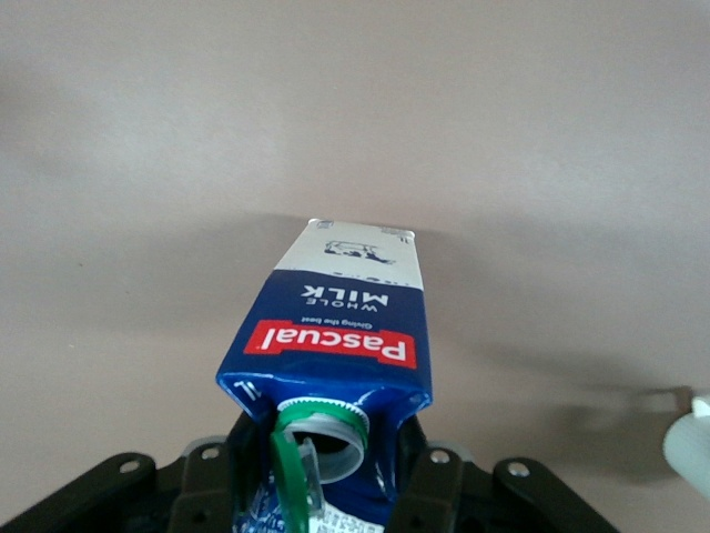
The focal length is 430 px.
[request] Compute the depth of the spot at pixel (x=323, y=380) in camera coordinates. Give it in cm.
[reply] About 12.6 cm
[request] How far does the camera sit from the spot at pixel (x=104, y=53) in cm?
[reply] About 36.1 cm
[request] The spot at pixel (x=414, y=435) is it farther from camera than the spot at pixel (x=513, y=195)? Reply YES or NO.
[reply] NO
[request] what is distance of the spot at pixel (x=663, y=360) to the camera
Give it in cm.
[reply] About 43.0 cm
